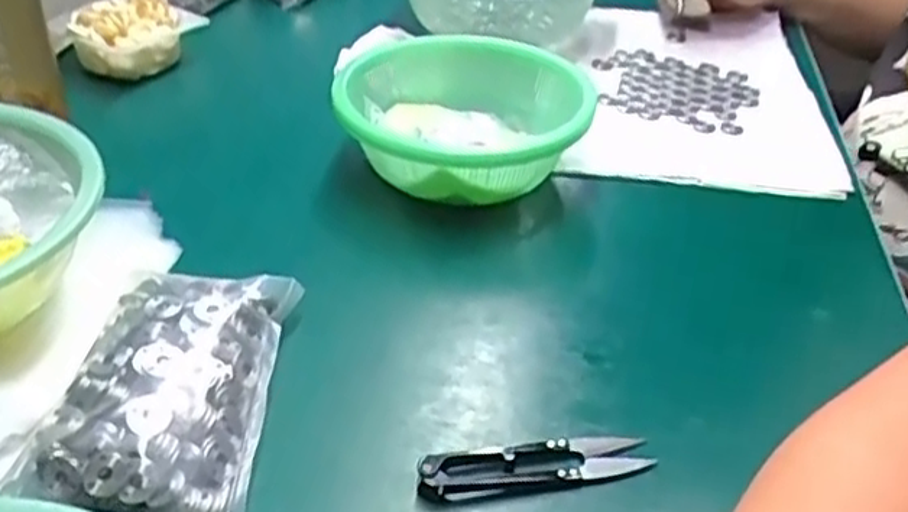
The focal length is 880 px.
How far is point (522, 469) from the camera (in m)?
0.38
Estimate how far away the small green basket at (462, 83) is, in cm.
58.0
